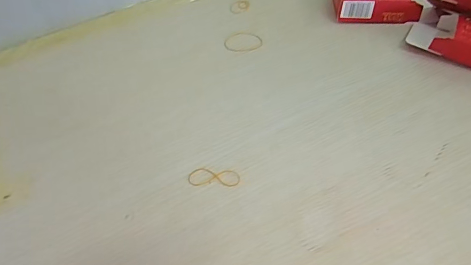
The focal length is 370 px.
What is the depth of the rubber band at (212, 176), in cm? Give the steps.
Endpoints: (187, 177), (240, 178)
Actual span ≈ 5.9 cm
Apparent span = √((240 - 187)² + (178 - 177)²) = 53 px
Distance from the camera = focal length × actual span / apparent span = 370 × 5.9 / 53 = 41.2 cm
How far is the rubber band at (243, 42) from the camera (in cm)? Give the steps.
Endpoints: (223, 42), (262, 42)
Actual span ≈ 5.8 cm
Apparent span = 262 - 223 = 39 px
Distance from the camera = focal length × actual span / apparent span = 370 × 5.8 / 39 = 55.0 cm
